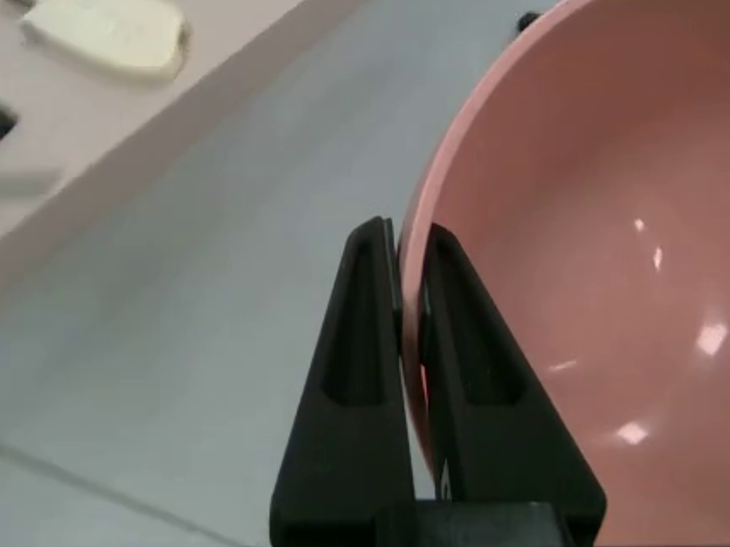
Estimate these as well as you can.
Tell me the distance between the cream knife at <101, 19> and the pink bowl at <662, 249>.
0.264 meters.
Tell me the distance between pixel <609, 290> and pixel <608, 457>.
0.047 meters.
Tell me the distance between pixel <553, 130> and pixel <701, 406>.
0.091 meters.
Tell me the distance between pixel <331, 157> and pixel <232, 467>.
0.196 meters.
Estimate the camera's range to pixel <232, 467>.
0.335 meters.
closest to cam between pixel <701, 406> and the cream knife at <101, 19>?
Pixel <701, 406>.
